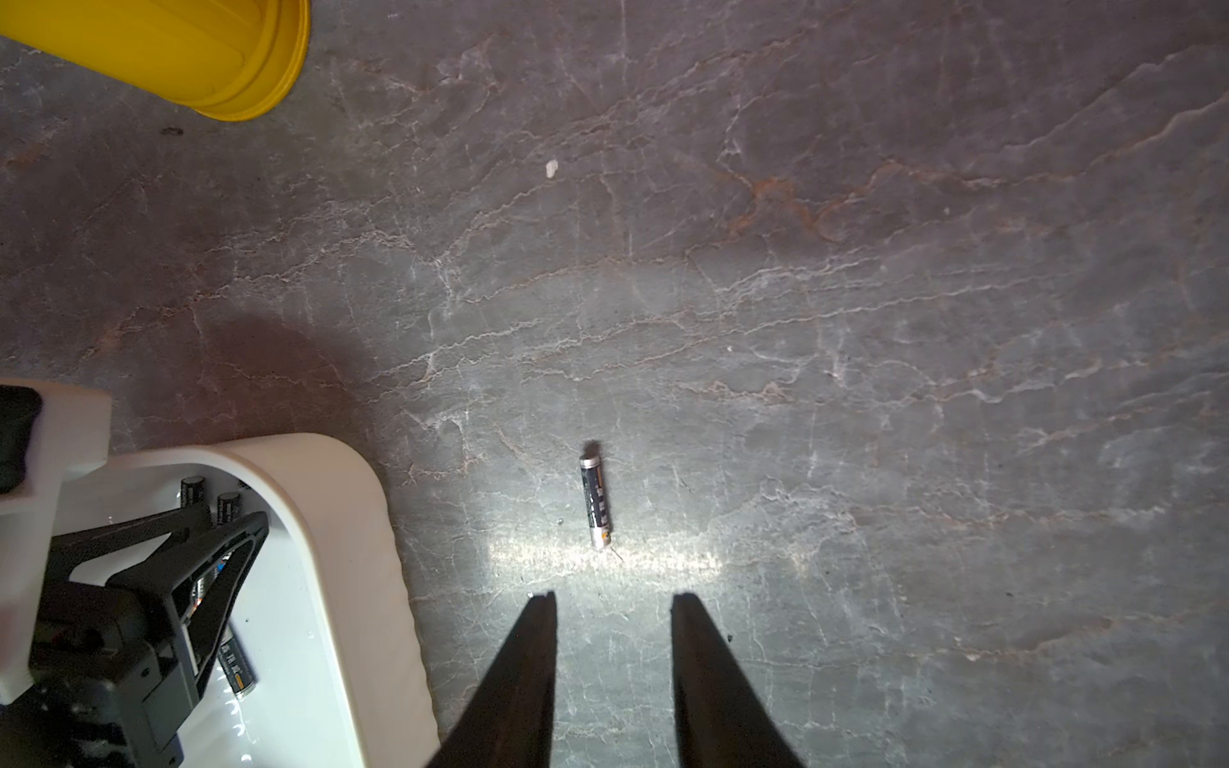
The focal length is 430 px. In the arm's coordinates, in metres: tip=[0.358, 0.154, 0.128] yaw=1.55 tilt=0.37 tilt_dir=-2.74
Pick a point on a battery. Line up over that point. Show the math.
Battery: at (591, 462)
Spot straight below the gripper: (647, 455)
Gap right in the picture ≈ -0.026 m
Gap up in the picture ≈ -0.002 m
Picture right, in the arm's axes = (cos(yaw), sin(yaw)) = (cos(1.55), sin(1.55)) = (0.021, 1.000)
Picture up, in the arm's axes = (-sin(yaw), cos(yaw)) = (-1.000, 0.021)
Move = gap right * picture right + gap up * picture up = -0.026 * (0.021, 1.000) + (-0.002) * (-1.000, 0.021) = (0.001, -0.026) m
Goal = tip + move = (0.358, 0.154) + (0.001, -0.026) = (0.359, 0.128) m
Length of the move = sqrt(0.001^2 + (-0.026)^2) = 0.026 m
Lined up before the move (within 0.02 m)? 0.026 >= 0.02, so no
